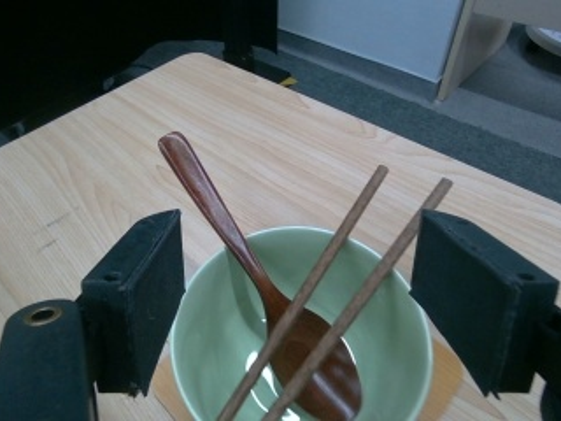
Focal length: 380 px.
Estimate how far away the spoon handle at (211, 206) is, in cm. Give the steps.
Physical span: about 10.5 cm
Opposite edges: (168, 135), (267, 299)
Apparent span = sqrt((267 - 168)^2 + (299 - 135)^2) = 192 px
Depth = focal length * physical span / apparent span = 380 * 10.5 / 192 = 20.8 cm
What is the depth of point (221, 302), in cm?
22.3
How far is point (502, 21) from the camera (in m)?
1.48
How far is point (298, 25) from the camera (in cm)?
164.2
